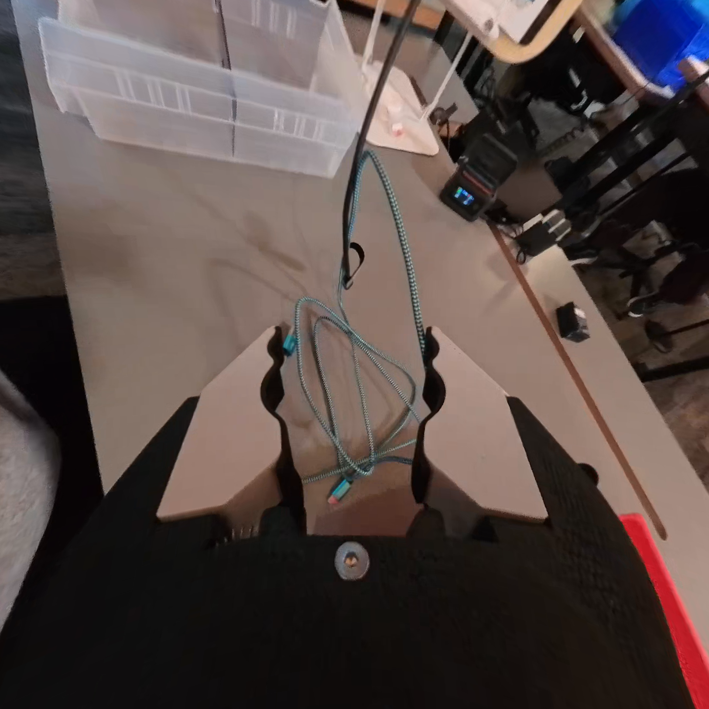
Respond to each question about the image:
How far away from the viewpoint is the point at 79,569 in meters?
0.05

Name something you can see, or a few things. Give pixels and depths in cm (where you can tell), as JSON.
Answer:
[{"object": "black cable", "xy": [364, 126]}, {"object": "grey table", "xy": [173, 249], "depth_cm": 30.1}]

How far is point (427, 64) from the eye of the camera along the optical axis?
2.132ft

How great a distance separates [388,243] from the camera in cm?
41.8

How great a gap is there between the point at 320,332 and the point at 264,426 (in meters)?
0.26

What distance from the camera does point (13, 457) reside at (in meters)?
0.26

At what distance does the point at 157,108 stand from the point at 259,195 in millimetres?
115

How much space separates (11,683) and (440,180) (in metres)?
0.78

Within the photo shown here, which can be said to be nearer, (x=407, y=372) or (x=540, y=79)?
(x=407, y=372)

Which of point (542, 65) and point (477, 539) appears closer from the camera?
point (477, 539)

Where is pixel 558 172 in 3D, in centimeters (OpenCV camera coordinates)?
(124.9, -111.5, 182.0)

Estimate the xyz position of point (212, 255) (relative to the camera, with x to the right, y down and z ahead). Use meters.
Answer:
(-0.150, -0.105, 0.315)

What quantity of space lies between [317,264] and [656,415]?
0.63 meters

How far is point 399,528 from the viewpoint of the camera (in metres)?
0.29

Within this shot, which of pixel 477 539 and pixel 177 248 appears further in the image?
pixel 177 248

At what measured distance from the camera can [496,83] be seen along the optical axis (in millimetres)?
2179

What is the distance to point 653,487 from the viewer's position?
0.45 meters

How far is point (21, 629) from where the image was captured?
0.839 ft
